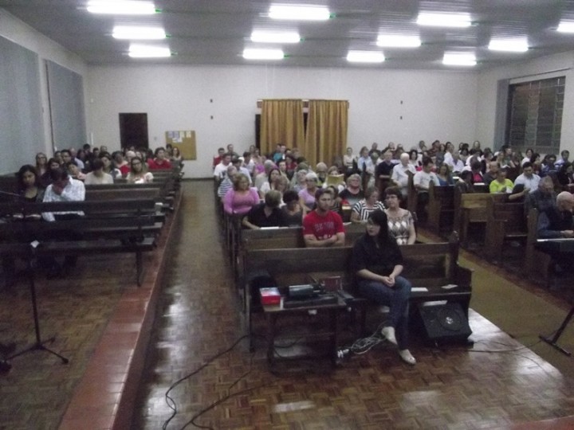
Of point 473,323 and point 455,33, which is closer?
point 473,323

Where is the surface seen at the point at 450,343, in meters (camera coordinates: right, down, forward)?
(1.29, 1.02, 3.76)

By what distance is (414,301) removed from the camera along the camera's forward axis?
379 centimetres

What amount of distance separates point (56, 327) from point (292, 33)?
7.90 m

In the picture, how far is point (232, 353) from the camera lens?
3.59 m

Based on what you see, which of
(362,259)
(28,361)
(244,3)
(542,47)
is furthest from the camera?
(542,47)

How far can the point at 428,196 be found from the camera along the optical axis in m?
8.28

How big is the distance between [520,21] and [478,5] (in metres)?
1.62

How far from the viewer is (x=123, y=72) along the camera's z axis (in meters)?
14.4

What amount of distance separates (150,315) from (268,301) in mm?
1213

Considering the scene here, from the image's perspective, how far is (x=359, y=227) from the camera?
487 centimetres

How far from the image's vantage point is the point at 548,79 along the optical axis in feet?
42.7

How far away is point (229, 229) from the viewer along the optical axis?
6008mm

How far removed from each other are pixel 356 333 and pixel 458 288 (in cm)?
91

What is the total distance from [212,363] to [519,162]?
36.6 feet

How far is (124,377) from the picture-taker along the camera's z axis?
275 cm

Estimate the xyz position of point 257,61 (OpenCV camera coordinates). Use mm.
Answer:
(-894, -4588, 14250)

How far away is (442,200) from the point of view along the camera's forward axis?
7.75 m

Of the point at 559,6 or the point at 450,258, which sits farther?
the point at 559,6

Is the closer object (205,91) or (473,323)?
(473,323)

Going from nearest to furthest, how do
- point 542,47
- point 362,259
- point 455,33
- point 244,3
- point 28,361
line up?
point 28,361 → point 362,259 → point 244,3 → point 455,33 → point 542,47

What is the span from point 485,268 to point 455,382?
9.71ft

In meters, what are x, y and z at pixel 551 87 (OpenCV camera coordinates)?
(7.23, -3.48, 13.04)
